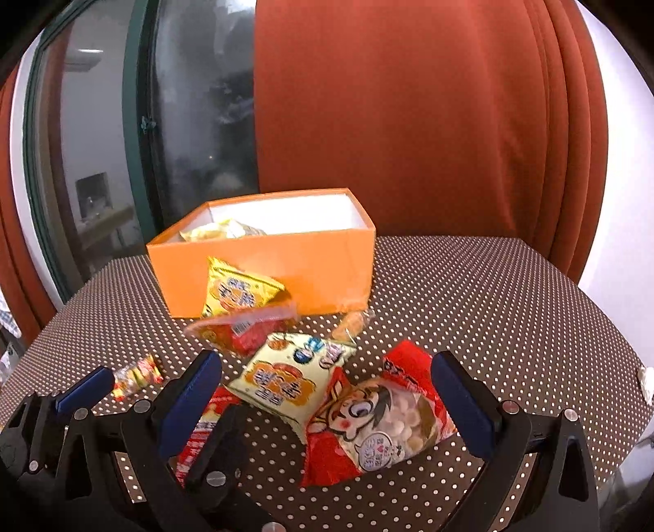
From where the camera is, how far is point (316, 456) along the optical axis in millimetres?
135

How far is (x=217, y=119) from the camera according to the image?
467 mm

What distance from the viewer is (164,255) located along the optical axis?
230 mm

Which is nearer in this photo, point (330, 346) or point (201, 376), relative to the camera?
point (201, 376)

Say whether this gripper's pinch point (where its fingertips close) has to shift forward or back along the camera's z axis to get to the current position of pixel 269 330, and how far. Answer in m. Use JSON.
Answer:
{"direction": "forward", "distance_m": 0.096}

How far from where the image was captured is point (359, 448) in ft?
0.440

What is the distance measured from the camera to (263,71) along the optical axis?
0.990 feet

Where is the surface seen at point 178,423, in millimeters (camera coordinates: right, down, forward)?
(-51, 46, 64)

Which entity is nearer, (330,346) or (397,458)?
(397,458)

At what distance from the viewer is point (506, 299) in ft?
0.997

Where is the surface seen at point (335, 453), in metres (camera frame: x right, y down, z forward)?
(0.004, 0.106, 0.134)

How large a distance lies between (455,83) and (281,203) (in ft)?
1.362

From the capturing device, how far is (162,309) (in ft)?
0.979

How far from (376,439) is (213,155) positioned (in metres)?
0.648

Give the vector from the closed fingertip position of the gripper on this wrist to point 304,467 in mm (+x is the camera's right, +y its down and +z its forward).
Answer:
(-18, 87, 8)

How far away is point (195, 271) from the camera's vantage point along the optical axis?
0.242 metres

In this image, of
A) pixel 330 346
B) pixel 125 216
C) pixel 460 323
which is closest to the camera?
pixel 330 346

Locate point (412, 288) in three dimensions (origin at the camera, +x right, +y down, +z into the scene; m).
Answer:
(0.113, 0.005, 0.332)

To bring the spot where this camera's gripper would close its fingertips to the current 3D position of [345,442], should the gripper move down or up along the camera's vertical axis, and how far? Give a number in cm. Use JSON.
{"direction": "down", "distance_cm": 6.2}

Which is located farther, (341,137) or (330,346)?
(341,137)

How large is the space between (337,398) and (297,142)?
389 mm

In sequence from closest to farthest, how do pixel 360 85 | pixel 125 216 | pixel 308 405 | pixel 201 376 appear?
pixel 201 376, pixel 308 405, pixel 360 85, pixel 125 216

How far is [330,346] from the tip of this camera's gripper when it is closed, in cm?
8.8

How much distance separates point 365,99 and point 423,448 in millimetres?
482

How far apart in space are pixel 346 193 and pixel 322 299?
0.219 meters

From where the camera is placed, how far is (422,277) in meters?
0.357

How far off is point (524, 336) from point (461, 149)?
36.4cm
